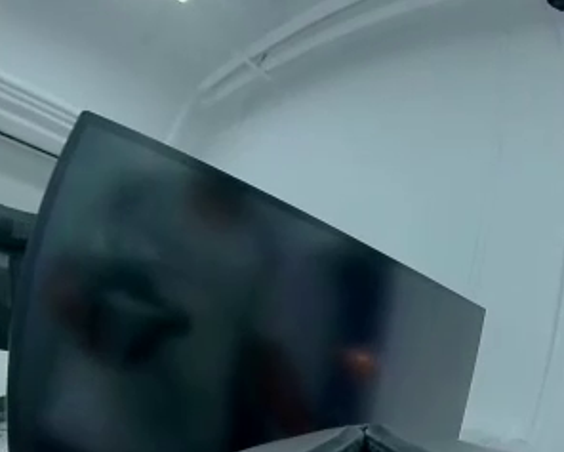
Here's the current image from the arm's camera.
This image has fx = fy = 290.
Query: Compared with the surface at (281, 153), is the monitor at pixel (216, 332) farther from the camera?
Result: No.
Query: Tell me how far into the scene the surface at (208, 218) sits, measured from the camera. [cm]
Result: I'd say 20.7cm.
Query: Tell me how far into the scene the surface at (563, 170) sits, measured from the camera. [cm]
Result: That's 76.0cm.
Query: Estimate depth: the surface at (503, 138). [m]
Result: The depth is 0.994m.
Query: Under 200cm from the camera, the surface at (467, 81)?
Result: Yes.
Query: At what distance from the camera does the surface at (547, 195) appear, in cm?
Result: It's 77.7cm away.
